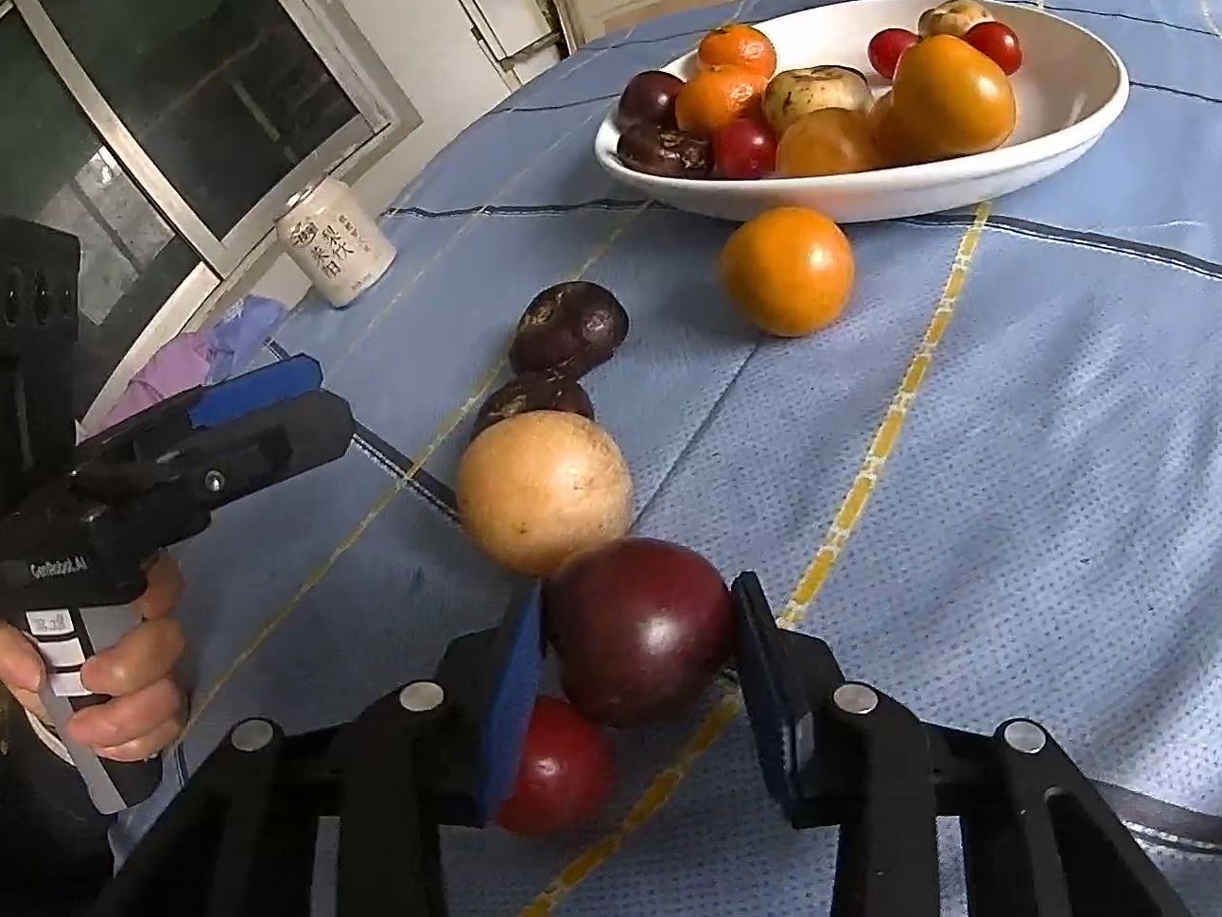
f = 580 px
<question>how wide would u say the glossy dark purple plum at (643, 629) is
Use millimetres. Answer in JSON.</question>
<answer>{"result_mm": 36}</answer>
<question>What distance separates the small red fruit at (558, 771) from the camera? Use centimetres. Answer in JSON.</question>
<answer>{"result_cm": 9.8}</answer>
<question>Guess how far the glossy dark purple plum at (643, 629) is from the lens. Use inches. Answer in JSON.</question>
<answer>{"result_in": 4.0}</answer>
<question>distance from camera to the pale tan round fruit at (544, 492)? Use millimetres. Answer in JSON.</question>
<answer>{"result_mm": 138}</answer>
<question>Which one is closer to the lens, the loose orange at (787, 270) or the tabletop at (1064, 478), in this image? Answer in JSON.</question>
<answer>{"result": "tabletop"}</answer>
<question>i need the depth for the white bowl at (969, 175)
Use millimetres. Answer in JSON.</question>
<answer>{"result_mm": 135}</answer>
